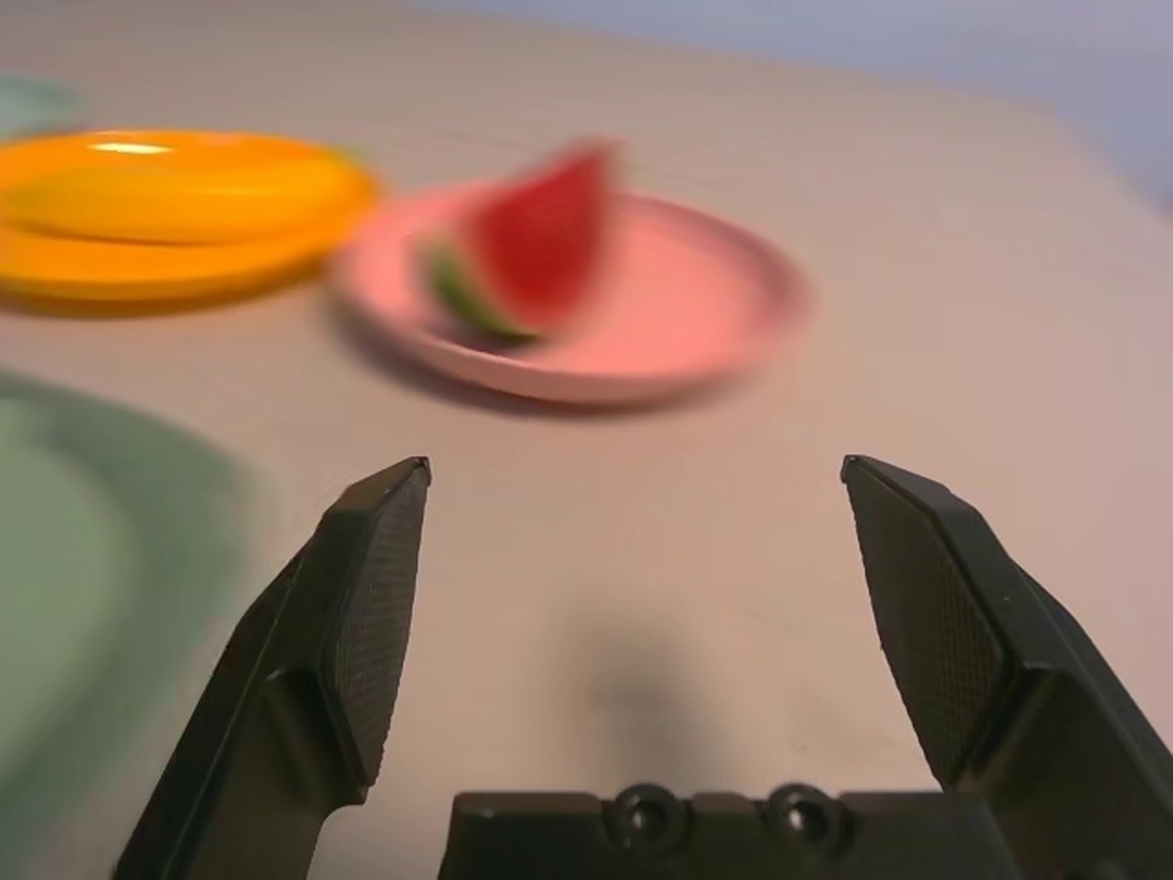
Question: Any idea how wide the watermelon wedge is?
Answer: roughly 6 centimeters

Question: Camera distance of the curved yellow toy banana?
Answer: It's about 32 centimeters away.

